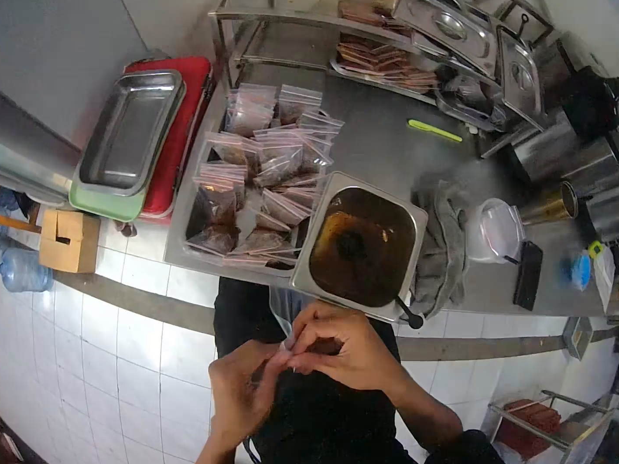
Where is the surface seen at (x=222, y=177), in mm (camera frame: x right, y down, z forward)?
(-128, -81, 375)

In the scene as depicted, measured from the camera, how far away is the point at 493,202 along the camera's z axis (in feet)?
1.40

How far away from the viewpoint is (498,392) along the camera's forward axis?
1071 millimetres

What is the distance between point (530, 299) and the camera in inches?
18.44

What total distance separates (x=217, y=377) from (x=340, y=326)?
13.6cm

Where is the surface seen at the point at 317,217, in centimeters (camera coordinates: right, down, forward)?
(1.0, -1.9, 35.5)

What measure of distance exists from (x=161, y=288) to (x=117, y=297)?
32.1 cm

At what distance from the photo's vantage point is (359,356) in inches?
9.46

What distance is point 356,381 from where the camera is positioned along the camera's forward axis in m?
0.24

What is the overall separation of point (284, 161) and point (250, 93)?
145 mm

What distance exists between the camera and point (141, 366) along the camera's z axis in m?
1.11

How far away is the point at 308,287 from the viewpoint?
34.0cm

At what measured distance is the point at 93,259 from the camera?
1.13 m

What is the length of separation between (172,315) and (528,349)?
80.64 inches

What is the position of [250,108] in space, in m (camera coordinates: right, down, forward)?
(-0.101, -0.212, 0.419)

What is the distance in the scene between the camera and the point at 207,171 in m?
0.37
